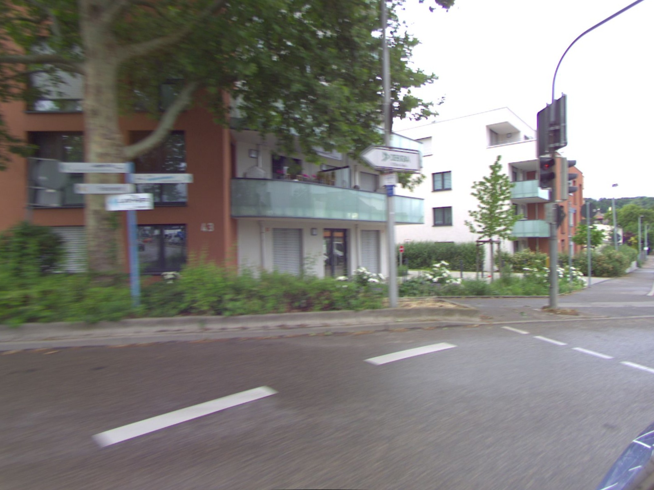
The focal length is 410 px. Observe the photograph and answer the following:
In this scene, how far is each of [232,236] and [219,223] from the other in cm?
126

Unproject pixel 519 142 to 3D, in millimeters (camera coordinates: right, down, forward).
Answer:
(14289, -7298, 30256)

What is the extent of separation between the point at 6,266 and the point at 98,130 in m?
2.52

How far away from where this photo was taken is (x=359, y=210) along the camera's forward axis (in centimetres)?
1715

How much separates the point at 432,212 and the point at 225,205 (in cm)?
2524

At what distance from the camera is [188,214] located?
12.7 metres

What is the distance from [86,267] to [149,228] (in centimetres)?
789

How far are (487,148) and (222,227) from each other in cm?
2568

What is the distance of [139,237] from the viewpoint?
43.9 ft

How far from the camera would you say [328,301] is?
7498 millimetres

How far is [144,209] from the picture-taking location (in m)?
12.6

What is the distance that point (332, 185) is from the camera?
52.1 ft

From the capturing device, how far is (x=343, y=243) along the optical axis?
20.4m

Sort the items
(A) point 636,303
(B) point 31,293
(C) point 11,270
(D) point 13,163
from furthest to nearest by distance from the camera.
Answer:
(D) point 13,163 → (A) point 636,303 → (C) point 11,270 → (B) point 31,293

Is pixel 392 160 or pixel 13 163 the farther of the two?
pixel 13 163

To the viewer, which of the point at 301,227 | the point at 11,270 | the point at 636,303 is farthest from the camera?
the point at 301,227

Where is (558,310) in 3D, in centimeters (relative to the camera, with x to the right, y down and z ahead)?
(458, 126, 814)

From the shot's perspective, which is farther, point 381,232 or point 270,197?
point 381,232

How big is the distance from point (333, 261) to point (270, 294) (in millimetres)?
14346

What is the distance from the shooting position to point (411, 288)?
11.5m

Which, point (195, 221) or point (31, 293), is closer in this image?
point (31, 293)

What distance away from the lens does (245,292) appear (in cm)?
684

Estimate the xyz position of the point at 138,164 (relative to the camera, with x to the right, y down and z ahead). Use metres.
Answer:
(-6.02, -2.47, 12.81)
